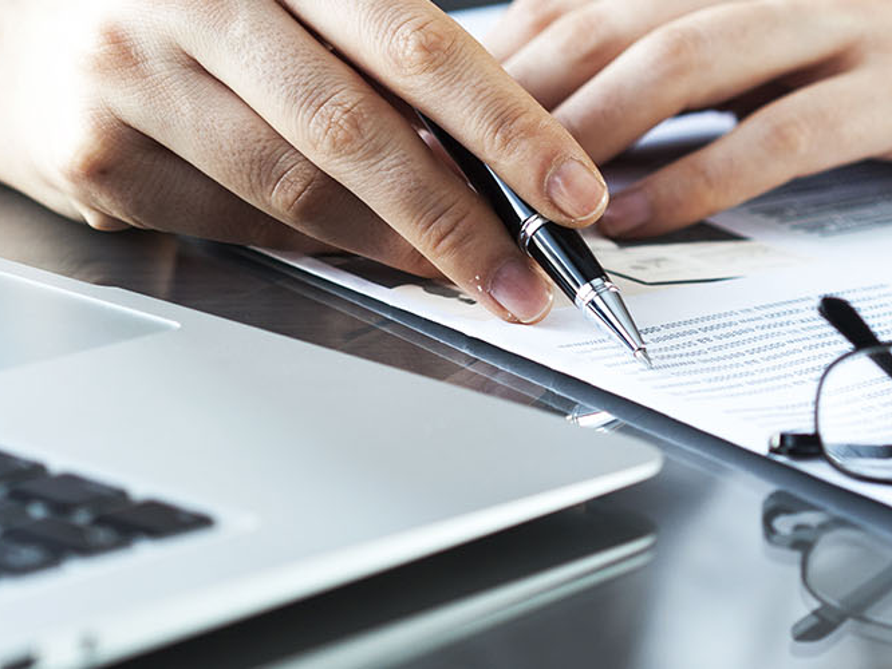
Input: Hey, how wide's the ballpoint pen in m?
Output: 0.010 meters
